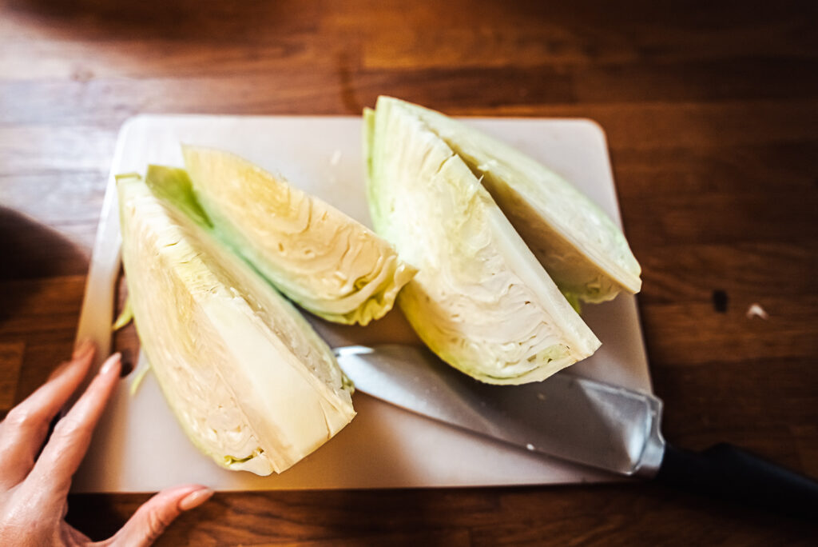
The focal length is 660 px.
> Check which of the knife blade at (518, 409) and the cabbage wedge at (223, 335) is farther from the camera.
knife blade
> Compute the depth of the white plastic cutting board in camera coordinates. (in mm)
389
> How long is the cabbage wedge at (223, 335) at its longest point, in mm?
173
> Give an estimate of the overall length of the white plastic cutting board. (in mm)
344
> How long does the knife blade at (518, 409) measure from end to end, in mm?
195
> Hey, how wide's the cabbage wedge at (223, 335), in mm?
78
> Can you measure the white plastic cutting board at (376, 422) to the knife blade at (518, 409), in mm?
84
